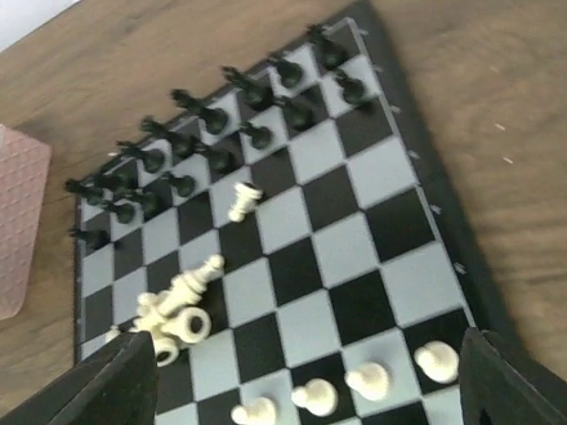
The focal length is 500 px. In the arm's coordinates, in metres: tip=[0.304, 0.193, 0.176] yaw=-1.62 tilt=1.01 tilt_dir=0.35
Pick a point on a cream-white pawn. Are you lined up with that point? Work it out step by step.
Cream-white pawn: at (437, 359)
Where the gripper would land if lowered vertically: (503, 402)
Offset right in the picture ≈ -0.020 m
Offset up in the picture ≈ 0.016 m
Picture right, in the arm's axes = (cos(yaw), sin(yaw)) = (cos(-1.62), sin(-1.62)) = (-0.049, -0.999)
Picture up, in the arm's axes = (-sin(yaw), cos(yaw)) = (0.999, -0.049)
Move = offset right × picture right + offset up × picture up = -0.020 × (-0.049, -0.999) + 0.016 × (0.999, -0.049) = (0.017, 0.019) m
Goal = tip + move = (0.304, 0.193) + (0.017, 0.019) = (0.321, 0.212) m
Distance to move = √(0.017² + 0.019²) = 0.025 m
Lined up (within 0.02 m)? 0.025 ≥ 0.02, so no
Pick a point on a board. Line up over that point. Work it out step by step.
Board: at (355, 267)
Where the gripper would land if lowered vertically: (503, 402)
Offset right in the picture ≈ -0.059 m
Offset up in the picture ≈ 0.064 m
Picture right, in the arm's axes = (cos(yaw), sin(yaw)) = (cos(-1.62), sin(-1.62)) = (-0.049, -0.999)
Picture up, in the arm's axes = (-sin(yaw), cos(yaw)) = (0.999, -0.049)
Move = offset right × picture right + offset up × picture up = -0.059 × (-0.049, -0.999) + 0.064 × (0.999, -0.049) = (0.067, 0.056) m
Goal = tip + move = (0.304, 0.193) + (0.067, 0.056) = (0.371, 0.249) m
Distance to move = √(0.067² + 0.056²) = 0.087 m
Lined up to begin with (within 0.02 m)? 0.087 ≥ 0.02, so no
